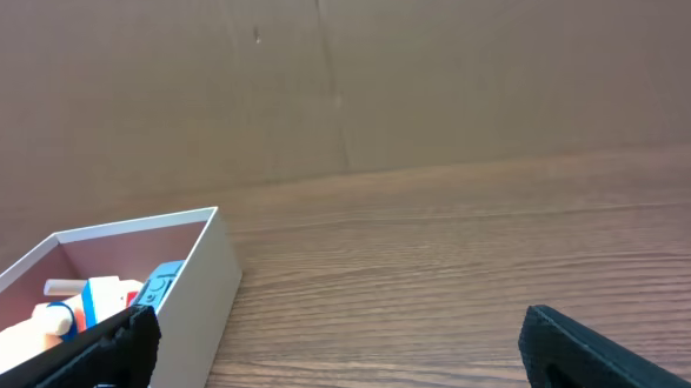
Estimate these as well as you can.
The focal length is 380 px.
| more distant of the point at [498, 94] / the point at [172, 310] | point at [498, 94] |
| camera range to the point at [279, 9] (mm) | 533 |
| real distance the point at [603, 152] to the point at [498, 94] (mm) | 178 |
